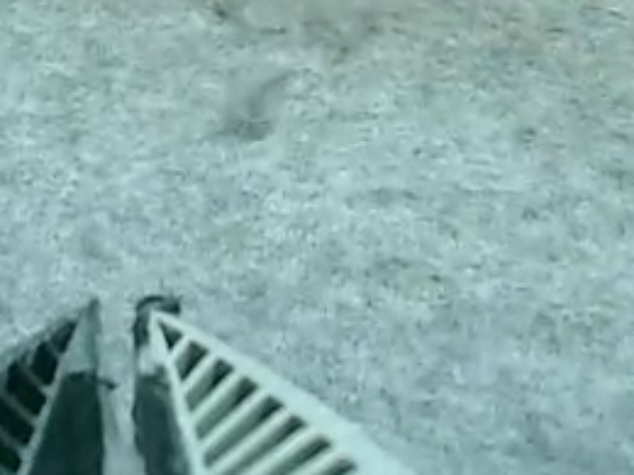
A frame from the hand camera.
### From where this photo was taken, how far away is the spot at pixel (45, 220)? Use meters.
It's roughly 0.243 m from the lens.

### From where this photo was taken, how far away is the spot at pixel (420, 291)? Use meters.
It's roughly 0.242 m from the lens.

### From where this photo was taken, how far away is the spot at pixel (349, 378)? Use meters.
It's roughly 0.226 m from the lens.

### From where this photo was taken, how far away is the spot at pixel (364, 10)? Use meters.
It's roughly 0.303 m from the lens.

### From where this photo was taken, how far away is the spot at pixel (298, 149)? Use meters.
It's roughly 0.265 m from the lens.

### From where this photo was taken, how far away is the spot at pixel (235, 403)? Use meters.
It's roughly 0.117 m from the lens.

